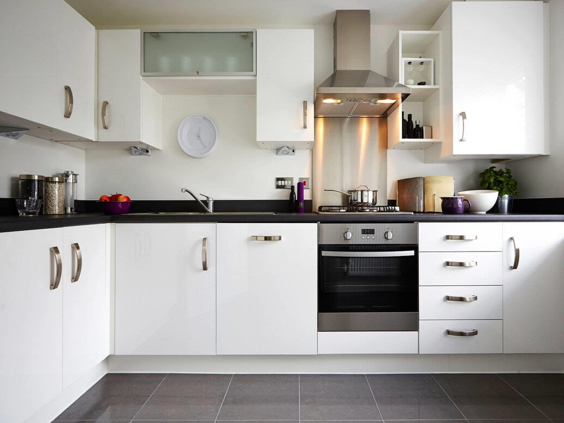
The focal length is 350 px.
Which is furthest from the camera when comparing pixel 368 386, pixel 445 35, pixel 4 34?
pixel 445 35

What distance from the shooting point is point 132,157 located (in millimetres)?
2778

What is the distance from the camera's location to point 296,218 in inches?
80.2

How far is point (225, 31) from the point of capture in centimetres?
242

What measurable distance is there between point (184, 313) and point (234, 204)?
3.14 feet

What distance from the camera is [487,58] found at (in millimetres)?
2250

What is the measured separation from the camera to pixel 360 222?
2021 millimetres

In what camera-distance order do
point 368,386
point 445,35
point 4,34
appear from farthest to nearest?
point 445,35 > point 368,386 > point 4,34

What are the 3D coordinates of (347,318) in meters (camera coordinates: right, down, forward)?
(0.39, 0.64, 2.04)

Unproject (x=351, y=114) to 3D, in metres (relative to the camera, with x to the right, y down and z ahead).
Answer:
(0.54, -0.75, 2.65)

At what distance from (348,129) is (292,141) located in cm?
55

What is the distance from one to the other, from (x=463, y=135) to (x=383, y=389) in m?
1.68

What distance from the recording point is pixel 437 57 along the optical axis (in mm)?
2437

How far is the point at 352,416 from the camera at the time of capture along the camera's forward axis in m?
1.66

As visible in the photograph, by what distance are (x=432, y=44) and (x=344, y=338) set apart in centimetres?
221

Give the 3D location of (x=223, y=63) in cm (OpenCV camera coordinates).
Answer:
(-41, -103, 243)

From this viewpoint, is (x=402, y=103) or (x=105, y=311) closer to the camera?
(x=105, y=311)

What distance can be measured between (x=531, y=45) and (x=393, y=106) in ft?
3.11

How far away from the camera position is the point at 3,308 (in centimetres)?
134

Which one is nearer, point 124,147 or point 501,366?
point 501,366

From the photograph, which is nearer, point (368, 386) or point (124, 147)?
point (368, 386)

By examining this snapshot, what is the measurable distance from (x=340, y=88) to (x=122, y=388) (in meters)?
2.20

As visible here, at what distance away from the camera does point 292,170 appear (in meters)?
2.73
